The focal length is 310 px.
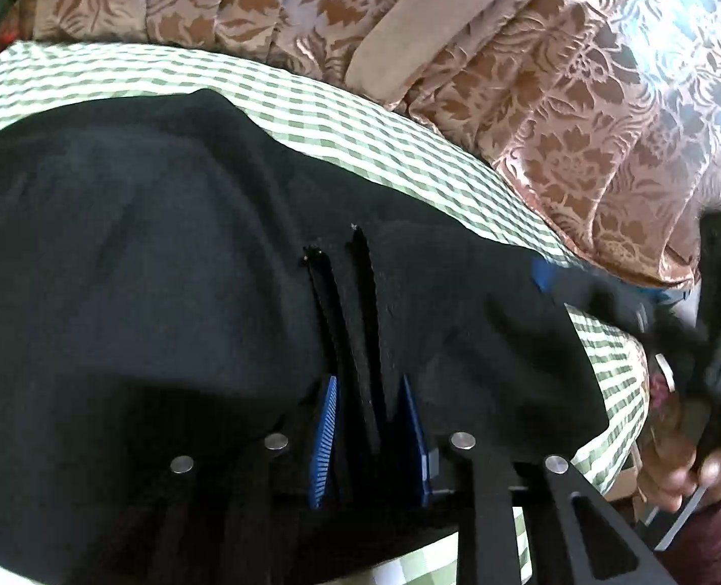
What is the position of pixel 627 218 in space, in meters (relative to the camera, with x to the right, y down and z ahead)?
(0.536, -0.160, 0.444)

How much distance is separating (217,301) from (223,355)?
0.02m

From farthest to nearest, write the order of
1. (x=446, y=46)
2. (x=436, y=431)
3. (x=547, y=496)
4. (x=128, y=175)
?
1. (x=446, y=46)
2. (x=128, y=175)
3. (x=436, y=431)
4. (x=547, y=496)

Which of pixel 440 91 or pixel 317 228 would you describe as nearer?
pixel 317 228

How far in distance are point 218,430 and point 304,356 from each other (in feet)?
0.16

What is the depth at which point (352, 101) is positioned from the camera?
13.56 inches

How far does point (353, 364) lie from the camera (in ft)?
0.43

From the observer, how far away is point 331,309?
0.473 ft

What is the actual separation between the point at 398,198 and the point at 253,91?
19.4 cm

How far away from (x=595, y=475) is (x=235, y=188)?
1.266 feet

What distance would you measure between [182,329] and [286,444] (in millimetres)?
67

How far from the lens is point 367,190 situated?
0.19 metres

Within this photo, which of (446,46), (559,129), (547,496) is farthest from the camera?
(559,129)

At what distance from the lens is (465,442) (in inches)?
3.02

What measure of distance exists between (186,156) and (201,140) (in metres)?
0.01

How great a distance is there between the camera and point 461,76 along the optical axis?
0.36 metres

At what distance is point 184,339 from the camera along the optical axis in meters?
0.11

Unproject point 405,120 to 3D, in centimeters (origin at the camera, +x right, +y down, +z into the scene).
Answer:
(6.3, -25.1, 40.1)

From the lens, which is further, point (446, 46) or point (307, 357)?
point (446, 46)

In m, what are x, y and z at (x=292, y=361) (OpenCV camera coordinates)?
(-0.029, 0.029, 0.126)

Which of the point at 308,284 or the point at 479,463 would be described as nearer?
the point at 479,463

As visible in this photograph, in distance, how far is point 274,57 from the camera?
0.31m

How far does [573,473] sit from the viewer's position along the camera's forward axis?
0.186ft
